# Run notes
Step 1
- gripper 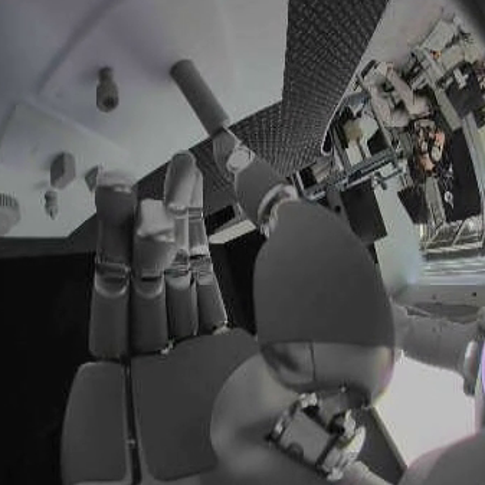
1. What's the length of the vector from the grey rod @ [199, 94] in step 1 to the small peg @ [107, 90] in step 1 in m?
~0.053 m
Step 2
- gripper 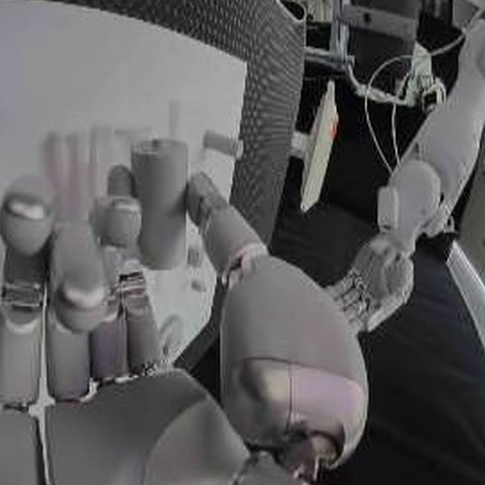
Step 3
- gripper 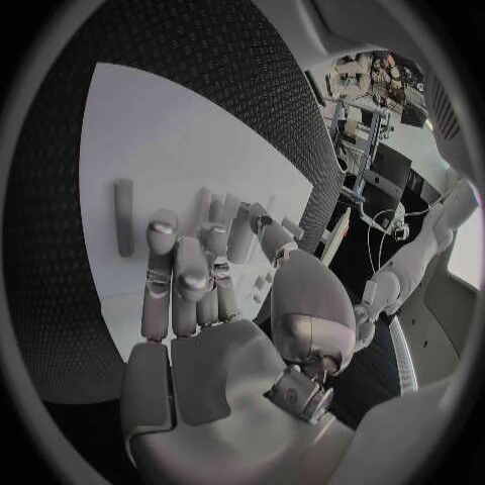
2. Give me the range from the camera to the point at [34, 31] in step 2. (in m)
~0.074 m
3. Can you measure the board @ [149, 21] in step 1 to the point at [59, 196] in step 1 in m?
~0.192 m
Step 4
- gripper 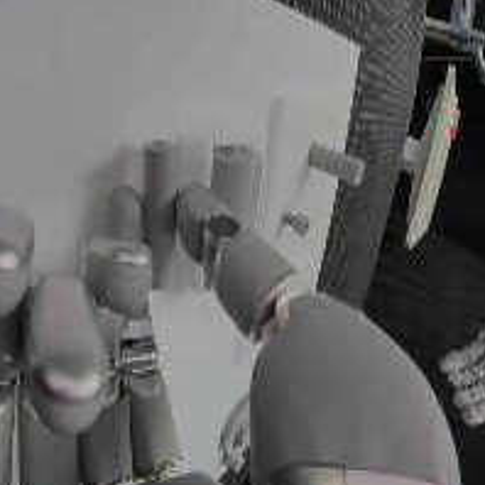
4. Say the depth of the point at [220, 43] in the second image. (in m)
~0.245 m
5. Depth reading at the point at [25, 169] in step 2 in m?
~0.095 m
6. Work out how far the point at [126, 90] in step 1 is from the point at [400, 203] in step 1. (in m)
~3.572 m
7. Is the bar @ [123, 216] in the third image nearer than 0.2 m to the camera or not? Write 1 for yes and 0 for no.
1
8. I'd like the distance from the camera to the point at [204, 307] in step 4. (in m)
~0.214 m
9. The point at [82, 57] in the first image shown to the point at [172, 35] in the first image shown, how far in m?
~0.052 m
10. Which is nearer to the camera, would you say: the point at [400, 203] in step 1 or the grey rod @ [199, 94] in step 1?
The grey rod @ [199, 94] in step 1
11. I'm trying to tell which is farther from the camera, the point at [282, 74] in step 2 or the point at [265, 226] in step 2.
The point at [265, 226] in step 2
